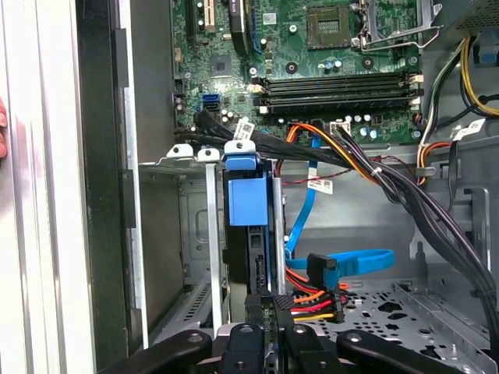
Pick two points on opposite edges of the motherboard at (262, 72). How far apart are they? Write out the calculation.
Actual span ≈ 24.0 cm
Edge pixels: (175, 72), (419, 72)
Span in pixels = 419 − 175 = 244 px
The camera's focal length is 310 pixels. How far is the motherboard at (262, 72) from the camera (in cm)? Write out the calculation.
Depth = focal length × actual span ÷ span in pixels = 310 × 24.0 ÷ 244 = 30.5 cm
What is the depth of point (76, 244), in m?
0.348
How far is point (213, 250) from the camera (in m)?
0.178
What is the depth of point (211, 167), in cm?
17.7
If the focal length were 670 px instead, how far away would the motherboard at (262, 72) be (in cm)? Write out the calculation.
Depth = focal length × actual span ÷ span in pixels = 670 × 24.0 ÷ 244 = 65.9 cm
